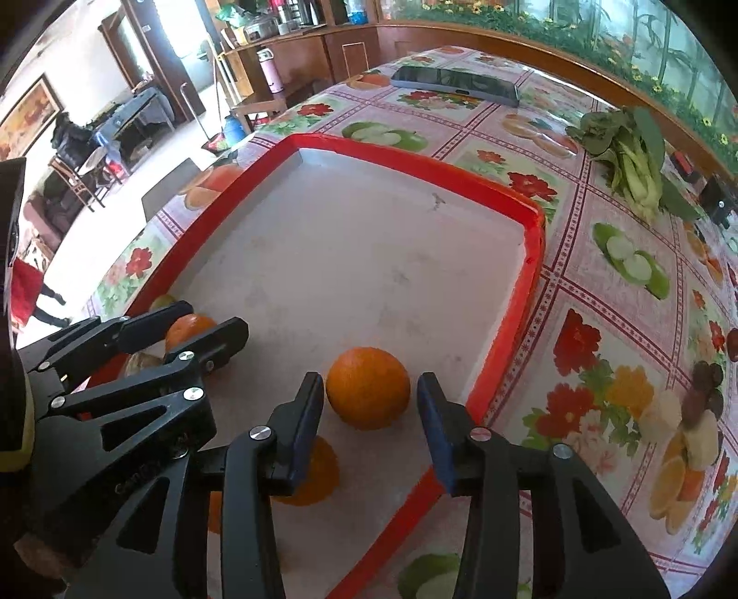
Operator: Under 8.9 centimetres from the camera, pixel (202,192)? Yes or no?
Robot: no
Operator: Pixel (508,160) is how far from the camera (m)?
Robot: roughly 0.196 metres
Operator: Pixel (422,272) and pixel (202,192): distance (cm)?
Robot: roughly 21.5 centimetres
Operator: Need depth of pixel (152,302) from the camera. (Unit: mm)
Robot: roughly 157 millimetres
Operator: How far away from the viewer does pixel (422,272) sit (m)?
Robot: roughly 0.157 metres
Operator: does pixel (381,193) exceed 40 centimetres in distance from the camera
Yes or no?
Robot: no
